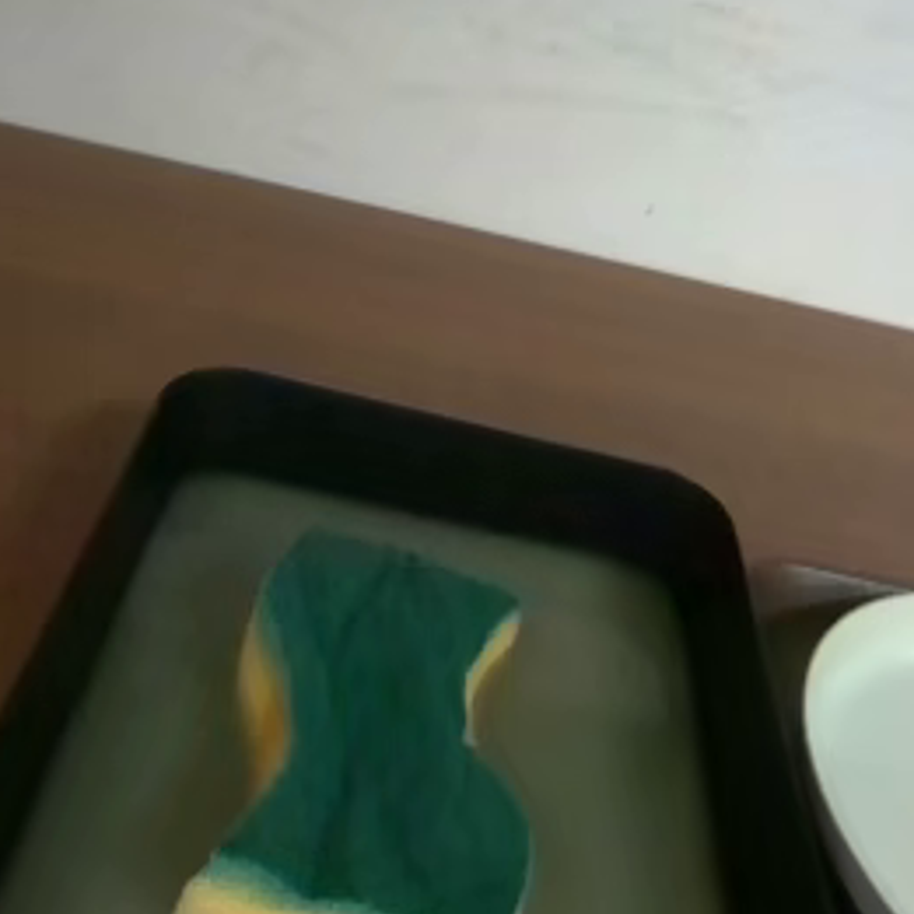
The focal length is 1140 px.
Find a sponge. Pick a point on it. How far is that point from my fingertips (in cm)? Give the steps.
Where the fingertips would meet: pixel (437, 761), depth ~ 9.5 cm
Sponge: pixel (362, 884), depth ~ 23.7 cm
Ahead = object depth - fingertip depth = 23.7 - 9.5 = 14.2 cm
Right of the fingertips ~ -1.7 cm
Down from the fingertips ~ 7.6 cm
Total distance = sqrt(ahead**2 + right**2 + down**2) = sqrt(14.2**2 + (-1.7)**2 + 7.6**2) = 16.2 cm
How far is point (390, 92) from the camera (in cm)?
60.0
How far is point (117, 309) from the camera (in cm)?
47.2
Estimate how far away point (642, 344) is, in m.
0.560
